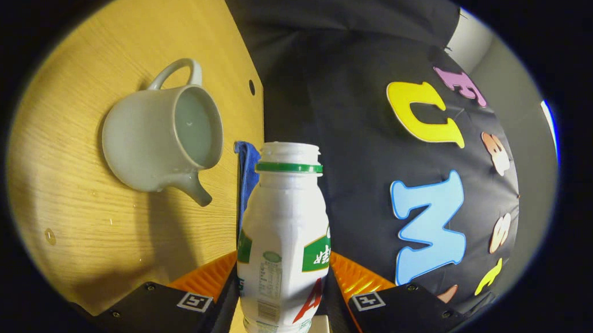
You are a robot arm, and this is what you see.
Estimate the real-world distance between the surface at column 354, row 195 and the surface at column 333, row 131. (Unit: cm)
21.3
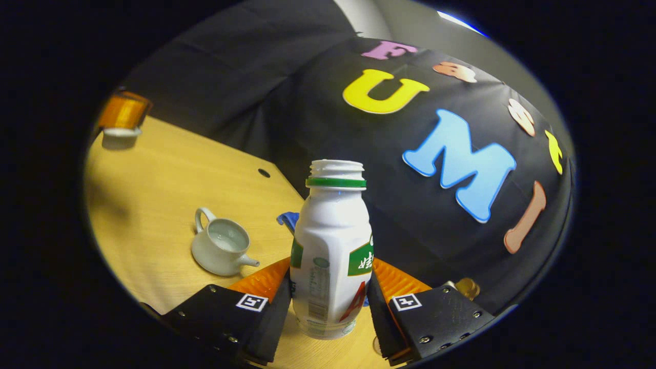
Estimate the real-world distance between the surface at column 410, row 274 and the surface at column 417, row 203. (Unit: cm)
24.2
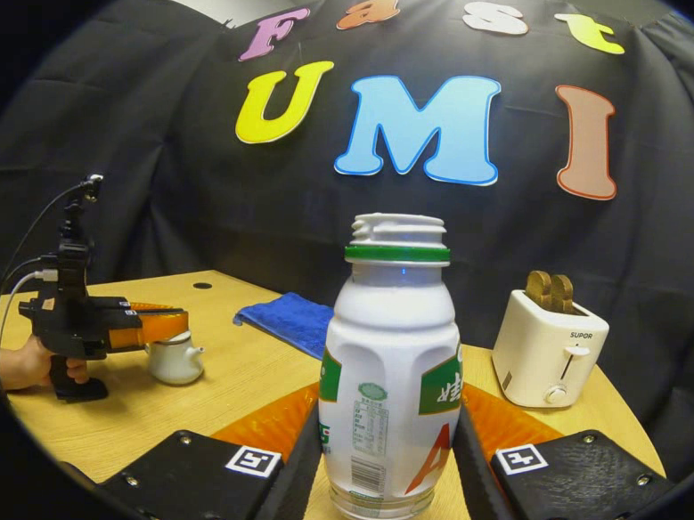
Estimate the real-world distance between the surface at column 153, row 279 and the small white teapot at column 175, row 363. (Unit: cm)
55.6
